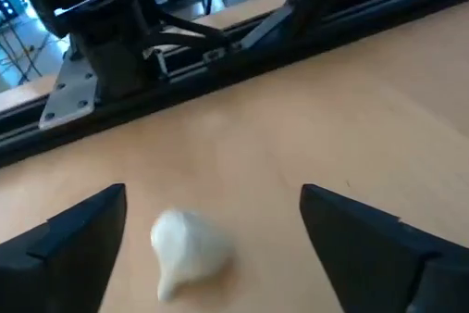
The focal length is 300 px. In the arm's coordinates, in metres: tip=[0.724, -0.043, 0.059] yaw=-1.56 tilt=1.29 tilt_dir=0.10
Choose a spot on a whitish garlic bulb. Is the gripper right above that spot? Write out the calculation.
Whitish garlic bulb: at (188, 248)
Going straight down, the gripper lands at: (239, 257)
Gap right in the image ~ -0.018 m
Gap up in the image ~ -0.002 m
Image right, in the arm's axes = (cos(yaw), sin(yaw)) = (cos(-1.56), sin(-1.56)) = (0.011, -1.000)
Image up, in the arm's axes = (-sin(yaw), cos(yaw)) = (1.000, 0.011)
Move = gap right * image right + gap up * image up = -0.018 * (0.011, -1.000) + (-0.002) * (1.000, 0.011) = (-0.002, 0.018) m
Goal = tip + move = (0.724, -0.043) + (-0.002, 0.018) = (0.722, -0.025) m
Distance to move = sqrt((-0.002)**2 + 0.018**2) = 0.018 m
Lined up (within 0.02 m)? 0.018 < 0.02, so yes
